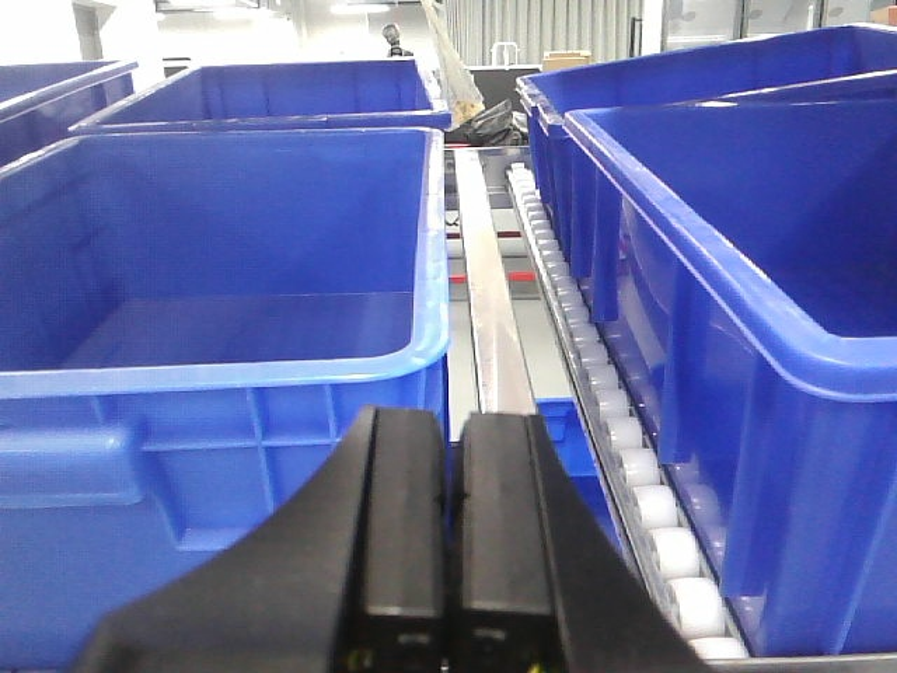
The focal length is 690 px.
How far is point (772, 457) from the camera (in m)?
0.279
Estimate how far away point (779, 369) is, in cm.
24.1
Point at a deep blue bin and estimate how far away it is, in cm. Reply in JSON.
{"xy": [390, 91], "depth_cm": 100.9}
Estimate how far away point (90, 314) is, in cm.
59.6
